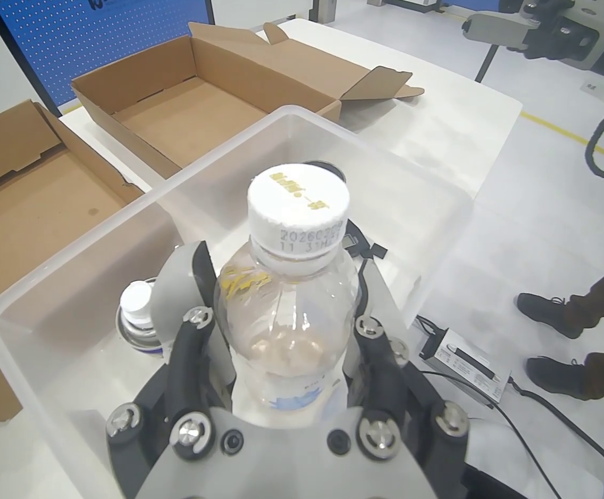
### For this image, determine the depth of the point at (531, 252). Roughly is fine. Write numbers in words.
One thousand two hundred sixty-eight millimetres.

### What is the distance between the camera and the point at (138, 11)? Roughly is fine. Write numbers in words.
One thousand seven hundred thirty-seven millimetres.

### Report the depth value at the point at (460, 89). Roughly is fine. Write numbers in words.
Five hundred twenty-three millimetres.

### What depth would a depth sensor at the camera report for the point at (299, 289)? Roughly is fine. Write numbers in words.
Ninety-four millimetres.

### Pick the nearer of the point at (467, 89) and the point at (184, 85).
The point at (184, 85).

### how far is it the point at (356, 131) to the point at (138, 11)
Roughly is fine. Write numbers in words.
Two thousand four hundred twenty-one millimetres.

